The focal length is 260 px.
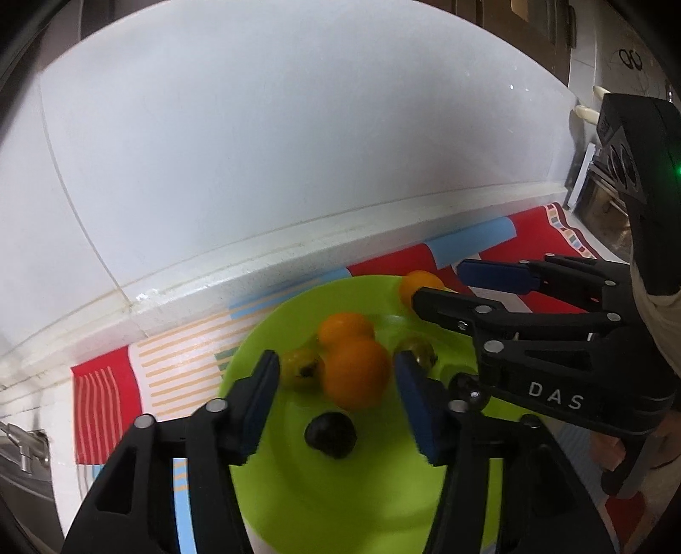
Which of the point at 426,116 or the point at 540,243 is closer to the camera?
the point at 426,116

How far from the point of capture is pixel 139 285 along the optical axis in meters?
0.163

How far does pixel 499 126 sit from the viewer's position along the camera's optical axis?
0.671 ft

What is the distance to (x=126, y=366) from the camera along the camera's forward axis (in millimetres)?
160

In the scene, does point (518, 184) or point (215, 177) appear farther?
point (518, 184)

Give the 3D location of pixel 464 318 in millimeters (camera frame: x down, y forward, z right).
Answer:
(13, 108, 57)

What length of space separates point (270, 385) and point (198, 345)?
11.3 centimetres

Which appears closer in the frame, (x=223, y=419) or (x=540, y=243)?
(x=223, y=419)

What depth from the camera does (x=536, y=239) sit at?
0.918 feet

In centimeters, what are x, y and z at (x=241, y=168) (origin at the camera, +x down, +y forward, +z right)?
(-7.8, 14.8, -6.2)

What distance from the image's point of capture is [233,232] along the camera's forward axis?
0.584ft

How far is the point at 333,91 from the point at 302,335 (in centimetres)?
16.9

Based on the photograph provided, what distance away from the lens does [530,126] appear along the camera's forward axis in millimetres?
219

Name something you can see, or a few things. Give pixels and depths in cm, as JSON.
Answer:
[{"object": "blurred orange", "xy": [356, 373], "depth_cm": 13.6}, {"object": "green plate", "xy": [349, 490], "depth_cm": 11.9}]

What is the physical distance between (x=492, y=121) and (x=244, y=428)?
1.045 ft

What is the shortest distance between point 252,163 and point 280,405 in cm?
15.6

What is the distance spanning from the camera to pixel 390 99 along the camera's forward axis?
0.152 m

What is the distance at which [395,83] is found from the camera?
0.143m
